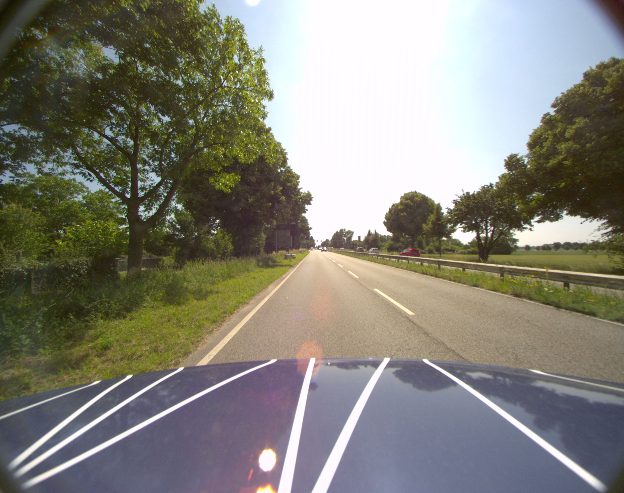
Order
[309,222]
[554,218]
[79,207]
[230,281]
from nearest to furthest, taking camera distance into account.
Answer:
[230,281], [554,218], [79,207], [309,222]

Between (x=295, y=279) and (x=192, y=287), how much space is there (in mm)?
5043

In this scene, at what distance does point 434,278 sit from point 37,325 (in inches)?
489

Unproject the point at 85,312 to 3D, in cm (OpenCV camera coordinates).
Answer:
(-440, 123, 423)

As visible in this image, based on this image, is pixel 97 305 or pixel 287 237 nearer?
pixel 97 305

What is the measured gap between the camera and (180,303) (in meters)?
6.26

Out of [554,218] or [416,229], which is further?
[416,229]

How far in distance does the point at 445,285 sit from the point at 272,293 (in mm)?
7005

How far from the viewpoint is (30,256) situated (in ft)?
50.1

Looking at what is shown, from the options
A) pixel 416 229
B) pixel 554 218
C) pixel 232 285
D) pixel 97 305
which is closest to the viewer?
pixel 97 305

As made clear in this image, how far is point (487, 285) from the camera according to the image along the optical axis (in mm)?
7902

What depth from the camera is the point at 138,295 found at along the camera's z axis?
550 centimetres

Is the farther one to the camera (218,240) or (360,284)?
(218,240)

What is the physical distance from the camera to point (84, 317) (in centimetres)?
409

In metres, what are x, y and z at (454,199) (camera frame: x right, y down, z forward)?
(17.97, -6.23, 27.77)

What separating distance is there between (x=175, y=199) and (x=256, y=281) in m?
4.99

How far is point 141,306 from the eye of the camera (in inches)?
221

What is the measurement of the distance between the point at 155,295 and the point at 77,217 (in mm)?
30917

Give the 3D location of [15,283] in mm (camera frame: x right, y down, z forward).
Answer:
(-13975, 1601, 10289)

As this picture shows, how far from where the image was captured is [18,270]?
1025 centimetres

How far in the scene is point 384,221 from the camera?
5465 centimetres

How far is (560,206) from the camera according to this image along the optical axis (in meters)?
16.7

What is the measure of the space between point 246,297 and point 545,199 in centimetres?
2528
